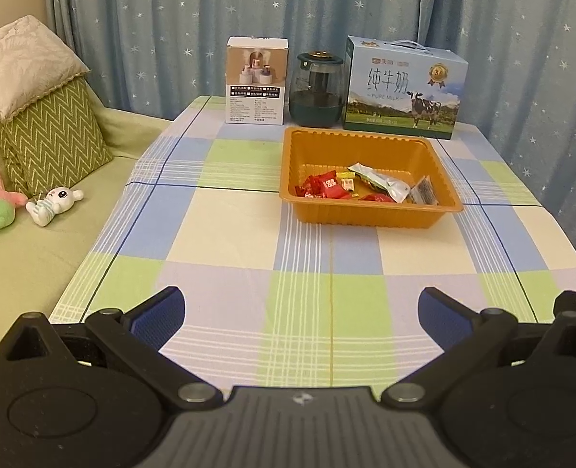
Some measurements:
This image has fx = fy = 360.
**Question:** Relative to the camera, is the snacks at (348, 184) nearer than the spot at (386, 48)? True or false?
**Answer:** true

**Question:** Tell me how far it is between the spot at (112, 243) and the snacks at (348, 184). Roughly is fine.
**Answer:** It's about 0.39 meters.

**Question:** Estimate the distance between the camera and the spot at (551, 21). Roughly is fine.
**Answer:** Looks like 0.65 meters.

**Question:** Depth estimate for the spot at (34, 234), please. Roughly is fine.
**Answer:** Roughly 0.92 meters from the viewpoint.

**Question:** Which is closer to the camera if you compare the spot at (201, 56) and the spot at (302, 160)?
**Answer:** The spot at (302, 160).

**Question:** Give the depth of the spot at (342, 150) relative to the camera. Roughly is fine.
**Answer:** 0.64 meters.

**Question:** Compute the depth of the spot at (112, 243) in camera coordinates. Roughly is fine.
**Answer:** Its depth is about 0.48 meters.

